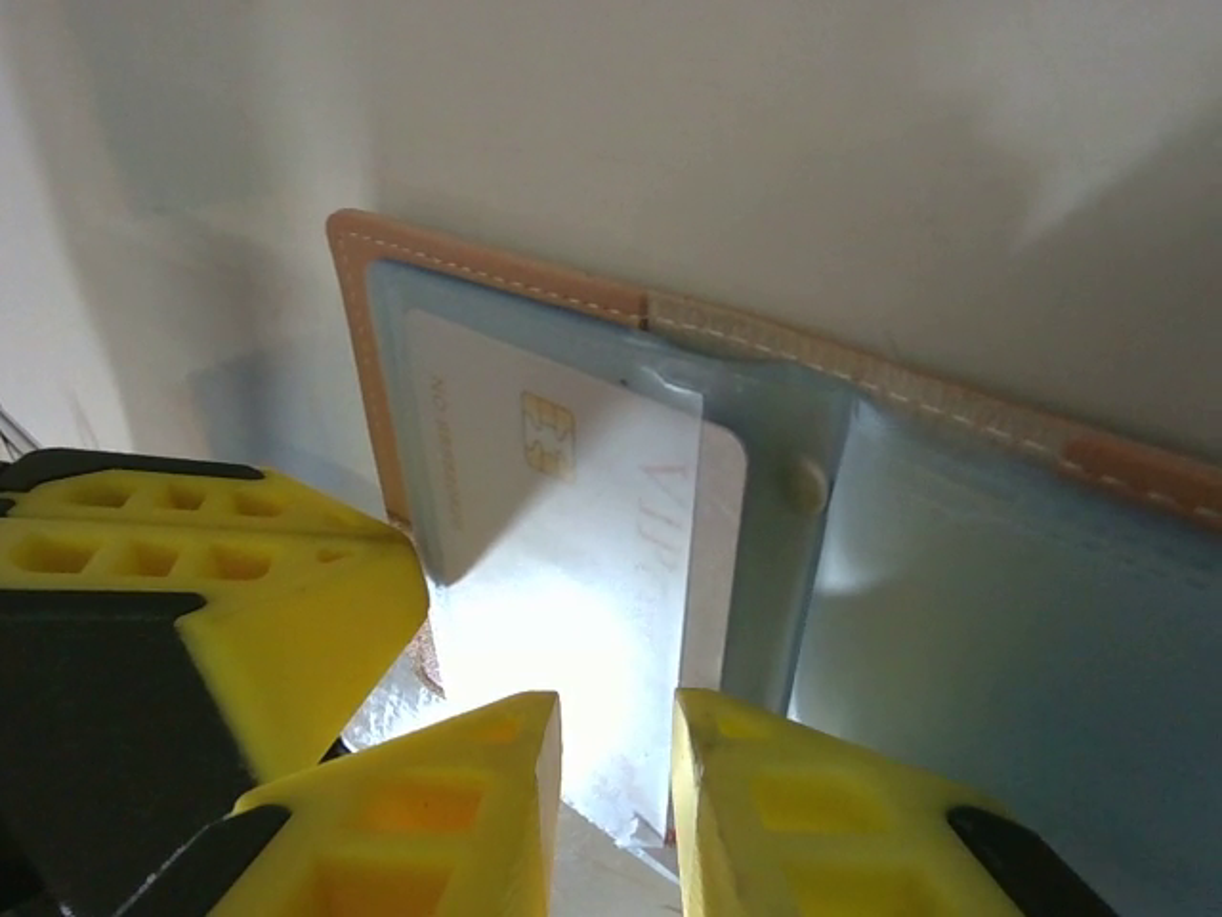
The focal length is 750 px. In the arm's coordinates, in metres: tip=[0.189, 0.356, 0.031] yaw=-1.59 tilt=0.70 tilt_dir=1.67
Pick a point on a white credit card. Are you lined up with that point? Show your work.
White credit card: pixel (592, 514)
Where the gripper would land, going straight down: (663, 683)
Offset right in the image ≈ -0.011 m
Offset up in the image ≈ 0.023 m
Image right, in the arm's axes = (cos(yaw), sin(yaw)) = (cos(-1.59), sin(-1.59)) = (-0.019, -1.000)
Image up, in the arm's axes = (-sin(yaw), cos(yaw)) = (1.000, -0.019)
Move = offset right × image right + offset up × image up = -0.011 × (-0.019, -1.000) + 0.023 × (1.000, -0.019) = (0.023, 0.011) m
Goal = tip + move = (0.189, 0.356) + (0.023, 0.011) = (0.212, 0.367) m
Length of the move = √(0.023² + 0.011²) = 0.025 m
Lined up (within 0.02 m)? 0.025 ≥ 0.02, so no
